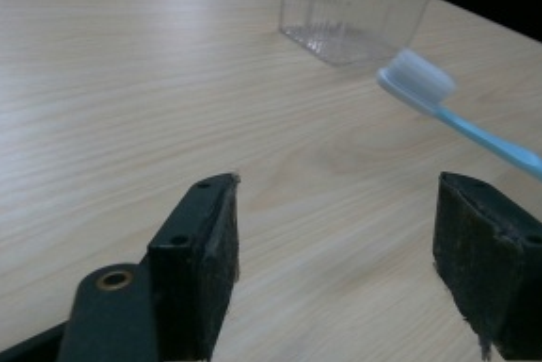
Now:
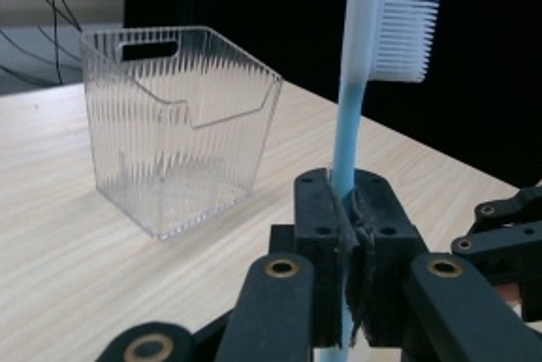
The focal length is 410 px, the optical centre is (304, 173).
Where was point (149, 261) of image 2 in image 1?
[325, 76]
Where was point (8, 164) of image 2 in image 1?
[211, 7]
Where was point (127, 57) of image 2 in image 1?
out of view
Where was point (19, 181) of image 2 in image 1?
[221, 17]
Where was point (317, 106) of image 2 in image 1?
[459, 14]
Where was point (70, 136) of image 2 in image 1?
out of view
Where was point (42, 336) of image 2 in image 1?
[256, 96]
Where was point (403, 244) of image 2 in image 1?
on the gripper
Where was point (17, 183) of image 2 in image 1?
[220, 17]
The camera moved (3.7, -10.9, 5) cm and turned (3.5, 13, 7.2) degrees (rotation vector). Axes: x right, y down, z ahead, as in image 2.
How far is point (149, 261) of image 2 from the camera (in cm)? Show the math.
Same point in image 1: (325, 76)
Lens distortion: small
With the camera's turn undone = (325, 76) rotated by (-3.5, -13, -7.2) degrees = (221, 105)
Disparity in y = 105 - 261 = -156 px
Pixels from centre = 105 - 173 = -68 px
Depth = (focal length · move down - pixels from centre · move ahead) / disparity = (410 · (-10.9) - (-68) · 5) / (-156) = (-4469 - (-340)) / (-156) = -4129 / (-156) = 26.5 cm
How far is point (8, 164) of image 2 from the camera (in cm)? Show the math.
Same point in image 1: (211, 7)
Lens distortion: small
With the camera's turn undone = (211, 7) rotated by (-3.5, -13, -7.2) degrees = (89, 42)
Disparity in y = 42 - 164 = -122 px
Pixels from centre = 42 - 173 = -131 px
Depth = (focal length · move down - pixels from centre · move ahead) / disparity = (410 · (-10.9) - (-131) · 5) / (-122) = (-4469 - (-655)) / (-122) = -3814 / (-122) = 31.3 cm
